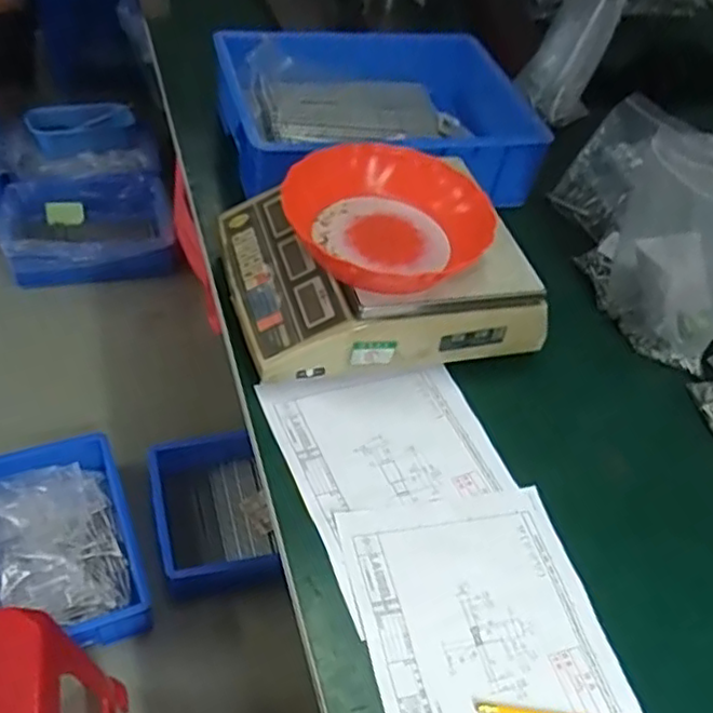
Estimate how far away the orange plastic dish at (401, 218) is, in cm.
76.2
